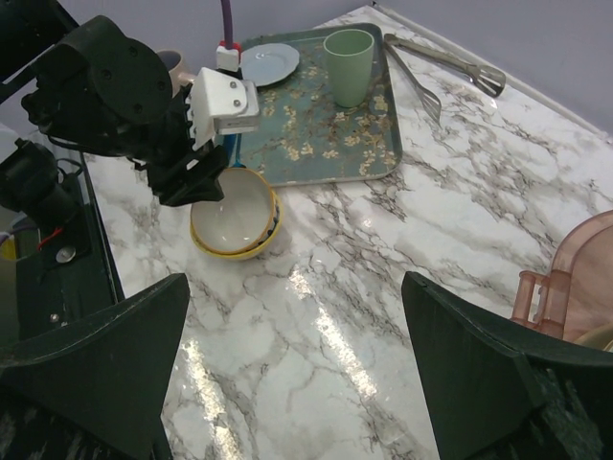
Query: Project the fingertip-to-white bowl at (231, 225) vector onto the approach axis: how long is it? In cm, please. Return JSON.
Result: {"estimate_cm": 27.1}
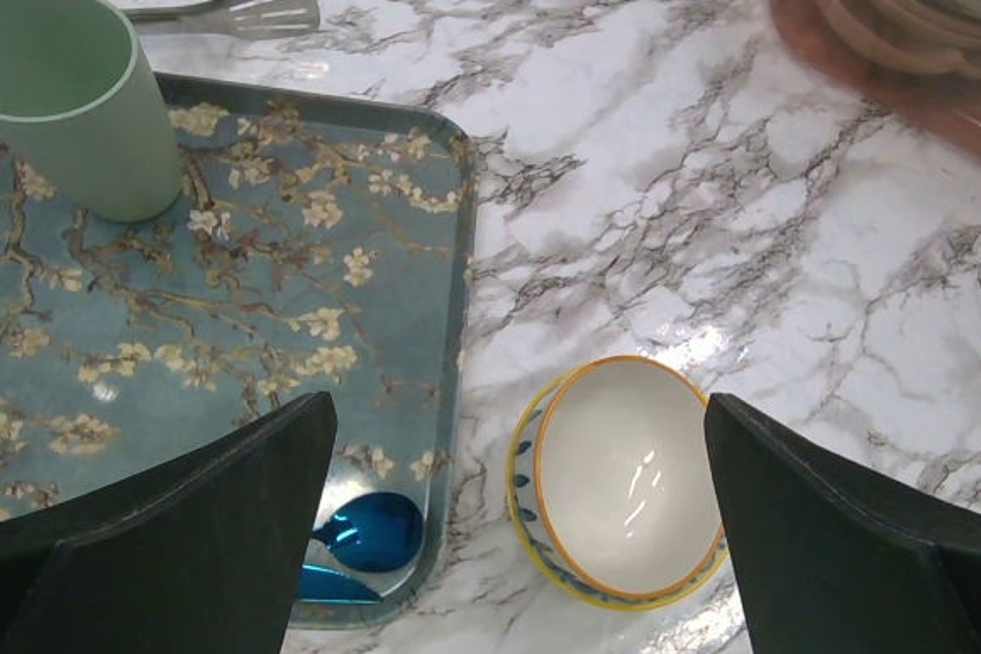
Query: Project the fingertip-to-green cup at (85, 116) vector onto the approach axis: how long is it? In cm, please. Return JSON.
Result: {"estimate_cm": 17.5}
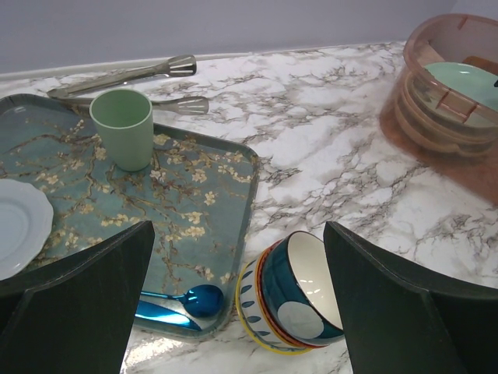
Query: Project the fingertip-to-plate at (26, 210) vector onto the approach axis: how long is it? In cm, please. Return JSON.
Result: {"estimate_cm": 15.5}
